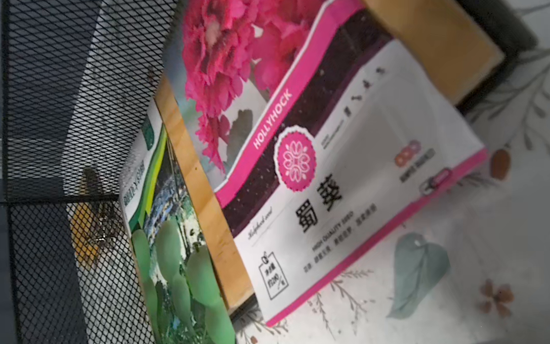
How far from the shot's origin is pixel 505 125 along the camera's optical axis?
0.096 meters

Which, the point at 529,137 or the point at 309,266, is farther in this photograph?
the point at 309,266

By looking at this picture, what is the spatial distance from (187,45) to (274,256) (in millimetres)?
137

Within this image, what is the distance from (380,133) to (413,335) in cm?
7.0

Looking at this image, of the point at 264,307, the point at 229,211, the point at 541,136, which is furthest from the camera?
the point at 229,211

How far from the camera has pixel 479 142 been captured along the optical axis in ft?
0.291

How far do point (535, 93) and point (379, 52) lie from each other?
4.7 cm

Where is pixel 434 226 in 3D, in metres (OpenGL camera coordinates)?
(0.055, -0.018, -0.112)

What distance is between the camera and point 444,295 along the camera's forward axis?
10.9cm

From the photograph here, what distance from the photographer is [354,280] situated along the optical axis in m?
0.139

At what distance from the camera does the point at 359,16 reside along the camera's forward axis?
0.388 ft

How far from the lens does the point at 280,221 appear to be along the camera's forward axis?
0.486 ft

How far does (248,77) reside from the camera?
6.58 inches

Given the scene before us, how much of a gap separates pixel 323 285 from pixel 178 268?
0.424 ft

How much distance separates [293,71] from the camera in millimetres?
142

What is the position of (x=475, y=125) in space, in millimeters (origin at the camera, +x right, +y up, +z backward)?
(63, 13, -102)

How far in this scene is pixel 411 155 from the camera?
103 mm

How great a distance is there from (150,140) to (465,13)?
0.228m

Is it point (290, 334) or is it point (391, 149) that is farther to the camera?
point (290, 334)

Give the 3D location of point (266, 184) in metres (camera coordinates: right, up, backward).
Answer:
(-0.003, -0.006, -0.156)

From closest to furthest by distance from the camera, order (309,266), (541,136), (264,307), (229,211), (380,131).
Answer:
(541,136) < (380,131) < (309,266) < (264,307) < (229,211)

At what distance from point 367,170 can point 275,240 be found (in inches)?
2.19

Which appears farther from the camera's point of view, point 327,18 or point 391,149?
point 327,18
